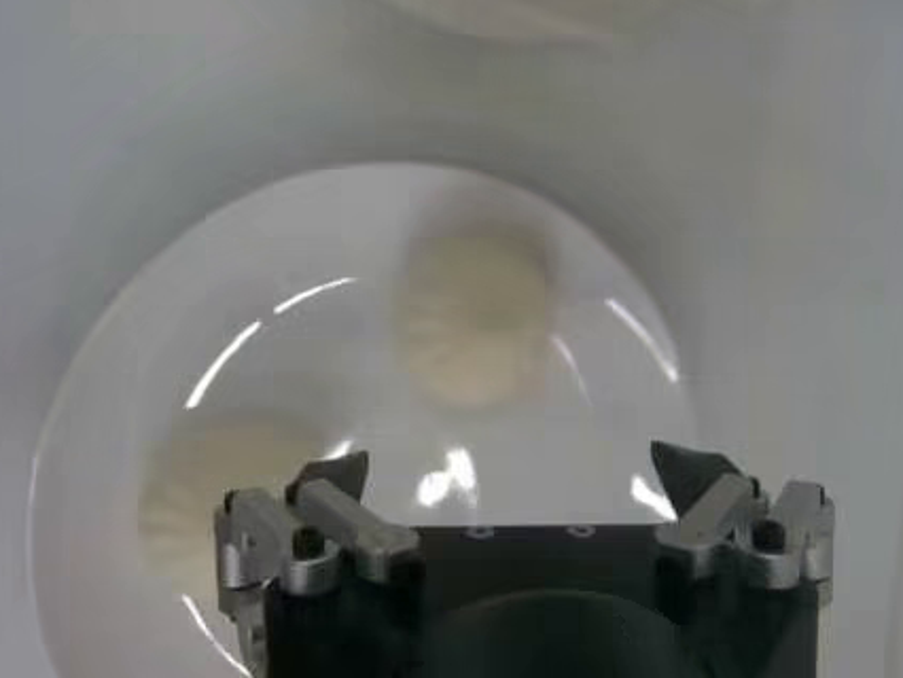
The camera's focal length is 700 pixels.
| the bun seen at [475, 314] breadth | 8.3 centimeters. |
